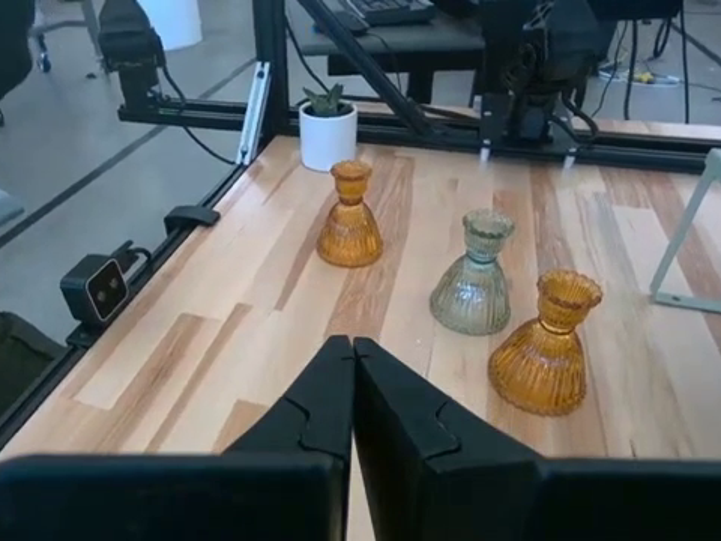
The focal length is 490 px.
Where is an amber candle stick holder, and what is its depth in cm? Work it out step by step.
Pixel: (536, 362)
Edges: (532, 411), (555, 270)
Size in pixels = sqrt((555 - 532)^2 + (411 - 270)^2) = 143 px
Real size ≈ 9.9 cm
Depth = focal length * real size / size in pixels = 490 * 9.9 / 143 = 33.9 cm
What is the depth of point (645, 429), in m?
0.328
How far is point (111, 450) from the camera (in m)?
0.328
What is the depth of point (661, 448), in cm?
31.7
